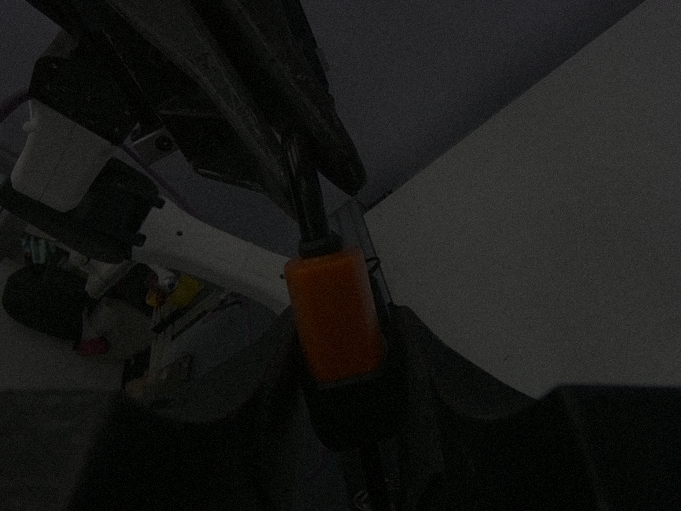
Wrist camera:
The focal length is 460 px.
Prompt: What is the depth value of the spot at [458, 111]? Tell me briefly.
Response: 75.4 cm or so.

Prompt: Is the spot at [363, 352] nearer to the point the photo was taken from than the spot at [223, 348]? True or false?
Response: true

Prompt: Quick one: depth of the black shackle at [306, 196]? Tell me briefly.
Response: Somewhere near 10.9 cm.

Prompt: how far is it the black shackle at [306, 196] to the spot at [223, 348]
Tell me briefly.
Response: Looks like 80.6 cm.

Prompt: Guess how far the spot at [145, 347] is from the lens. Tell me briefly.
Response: Roughly 269.8 cm from the viewpoint.

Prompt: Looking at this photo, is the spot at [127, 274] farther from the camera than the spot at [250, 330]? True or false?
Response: true

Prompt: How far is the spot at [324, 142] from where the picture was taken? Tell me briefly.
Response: Approximately 11.0 cm.

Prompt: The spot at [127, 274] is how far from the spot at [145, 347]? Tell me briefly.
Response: Best guess: 145.4 cm.

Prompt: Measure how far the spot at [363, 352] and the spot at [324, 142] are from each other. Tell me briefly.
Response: approx 5.0 cm

